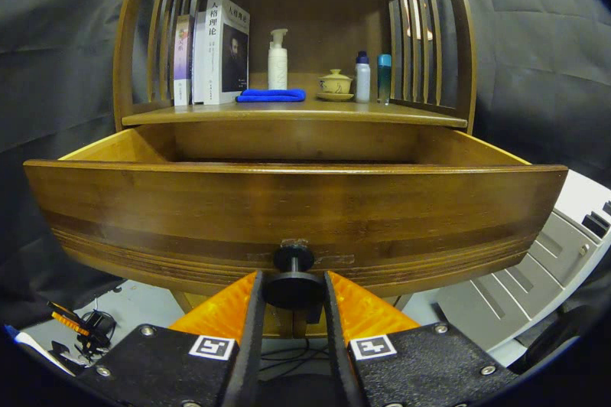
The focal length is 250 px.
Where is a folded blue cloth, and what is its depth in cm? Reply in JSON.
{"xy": [271, 95], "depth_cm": 48.0}
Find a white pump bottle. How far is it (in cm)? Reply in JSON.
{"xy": [277, 61], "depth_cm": 50.2}
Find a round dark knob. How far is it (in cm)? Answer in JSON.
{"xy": [294, 284], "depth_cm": 11.9}
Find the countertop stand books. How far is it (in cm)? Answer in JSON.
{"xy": [213, 53], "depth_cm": 41.1}
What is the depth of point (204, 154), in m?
0.462
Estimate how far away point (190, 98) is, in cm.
47.6
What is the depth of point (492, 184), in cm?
13.9
